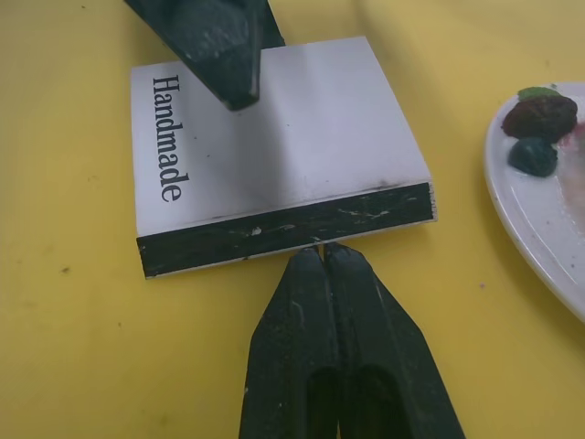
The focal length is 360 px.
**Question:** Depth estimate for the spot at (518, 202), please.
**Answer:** Roughly 4.4 in.

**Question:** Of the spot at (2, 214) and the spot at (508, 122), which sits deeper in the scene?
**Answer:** The spot at (508, 122).

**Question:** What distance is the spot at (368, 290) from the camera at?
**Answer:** Roughly 2.9 in.

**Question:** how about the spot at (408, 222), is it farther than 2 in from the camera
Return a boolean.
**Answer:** True

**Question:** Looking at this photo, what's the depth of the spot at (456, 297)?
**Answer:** Roughly 4.2 in.

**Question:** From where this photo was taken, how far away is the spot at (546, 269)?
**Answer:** Roughly 3.9 in.

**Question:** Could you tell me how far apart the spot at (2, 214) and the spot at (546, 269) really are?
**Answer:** Roughly 6.1 in.

